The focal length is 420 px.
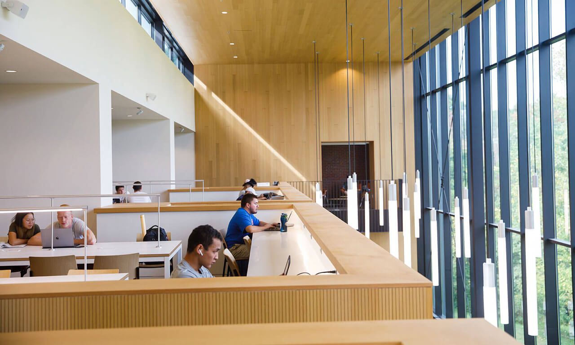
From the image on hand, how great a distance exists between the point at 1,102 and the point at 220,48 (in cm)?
547

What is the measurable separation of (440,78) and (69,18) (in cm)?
768

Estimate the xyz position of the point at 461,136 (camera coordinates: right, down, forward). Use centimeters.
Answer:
(338, -70, 818)

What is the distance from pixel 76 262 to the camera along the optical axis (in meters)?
3.52

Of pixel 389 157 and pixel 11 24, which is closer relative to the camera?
pixel 11 24

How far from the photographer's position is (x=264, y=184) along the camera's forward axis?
934 cm

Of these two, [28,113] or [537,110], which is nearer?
[28,113]

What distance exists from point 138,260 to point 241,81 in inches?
337

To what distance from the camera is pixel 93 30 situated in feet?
15.5

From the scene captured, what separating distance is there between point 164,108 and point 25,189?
3.55 meters

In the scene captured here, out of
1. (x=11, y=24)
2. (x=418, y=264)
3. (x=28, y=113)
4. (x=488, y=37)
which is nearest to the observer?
(x=11, y=24)

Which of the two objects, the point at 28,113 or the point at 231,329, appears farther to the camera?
the point at 28,113

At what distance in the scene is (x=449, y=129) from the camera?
8.89 meters

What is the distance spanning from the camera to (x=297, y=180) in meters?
11.4

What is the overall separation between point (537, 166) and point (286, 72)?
7157 millimetres

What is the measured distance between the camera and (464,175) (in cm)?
803

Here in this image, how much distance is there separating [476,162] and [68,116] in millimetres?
6567

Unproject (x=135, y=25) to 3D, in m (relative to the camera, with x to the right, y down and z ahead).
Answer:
(-2.25, -2.19, 6.25)

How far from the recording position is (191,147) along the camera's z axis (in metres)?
11.4

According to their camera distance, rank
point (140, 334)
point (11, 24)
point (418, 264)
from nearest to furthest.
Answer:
point (140, 334), point (11, 24), point (418, 264)

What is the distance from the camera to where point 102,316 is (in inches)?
58.3

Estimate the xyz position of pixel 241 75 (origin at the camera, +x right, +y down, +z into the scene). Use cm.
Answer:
(-124, -264, 1142)

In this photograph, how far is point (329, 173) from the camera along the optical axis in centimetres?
1343
